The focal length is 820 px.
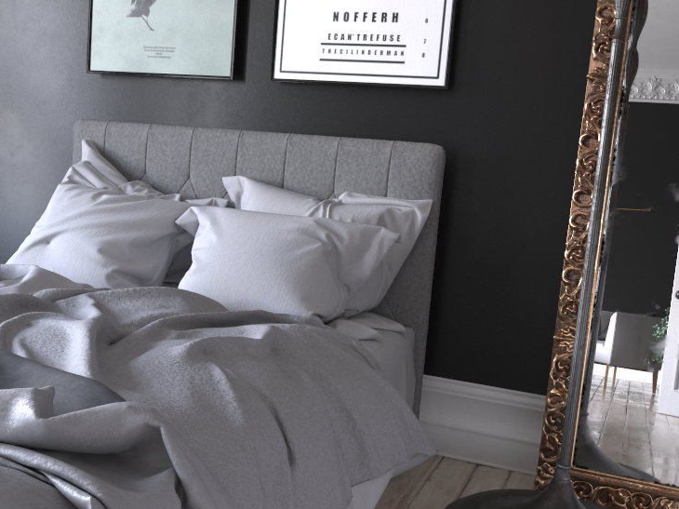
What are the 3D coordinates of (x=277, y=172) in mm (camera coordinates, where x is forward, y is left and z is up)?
(3502, 263, 347)

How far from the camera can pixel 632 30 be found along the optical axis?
121 inches

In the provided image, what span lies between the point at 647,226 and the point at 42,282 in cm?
214

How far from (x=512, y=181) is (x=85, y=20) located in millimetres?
2195

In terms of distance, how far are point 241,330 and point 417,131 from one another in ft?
4.60

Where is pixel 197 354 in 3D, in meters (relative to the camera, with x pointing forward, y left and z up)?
(2.11, 0.37, -0.26)

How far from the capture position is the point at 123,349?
7.25ft

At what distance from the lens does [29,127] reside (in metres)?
4.14

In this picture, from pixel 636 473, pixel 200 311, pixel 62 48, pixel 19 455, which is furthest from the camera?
pixel 62 48

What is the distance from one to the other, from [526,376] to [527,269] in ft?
1.44

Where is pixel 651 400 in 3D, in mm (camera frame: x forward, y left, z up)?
(3059, -1143, -536)

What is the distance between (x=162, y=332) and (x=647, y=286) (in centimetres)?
179

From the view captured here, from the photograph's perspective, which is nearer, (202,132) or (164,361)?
(164,361)

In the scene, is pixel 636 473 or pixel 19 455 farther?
pixel 636 473

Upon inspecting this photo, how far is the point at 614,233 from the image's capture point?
3.10 m

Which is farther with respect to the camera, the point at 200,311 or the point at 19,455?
the point at 200,311

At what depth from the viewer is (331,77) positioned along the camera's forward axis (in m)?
3.51

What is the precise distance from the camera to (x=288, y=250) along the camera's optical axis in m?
2.93

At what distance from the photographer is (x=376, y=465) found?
2.31 metres

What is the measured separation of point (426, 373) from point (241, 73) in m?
1.56

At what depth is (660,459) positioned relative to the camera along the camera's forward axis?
305cm

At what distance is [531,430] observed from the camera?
11.1 ft

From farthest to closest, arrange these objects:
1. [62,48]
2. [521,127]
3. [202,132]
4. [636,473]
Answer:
1. [62,48]
2. [202,132]
3. [521,127]
4. [636,473]
